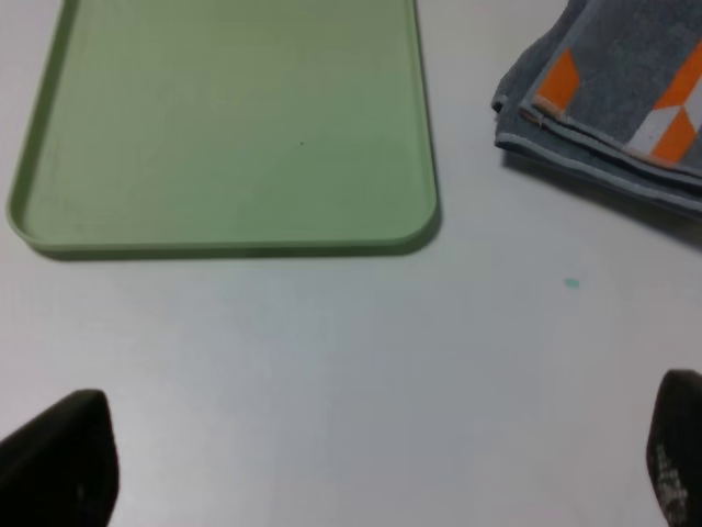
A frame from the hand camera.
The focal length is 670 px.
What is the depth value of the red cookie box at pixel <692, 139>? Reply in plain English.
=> This photo doesn't show any red cookie box.
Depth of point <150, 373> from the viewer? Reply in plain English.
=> Looks like 14.3 in.
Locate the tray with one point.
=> <230, 121>
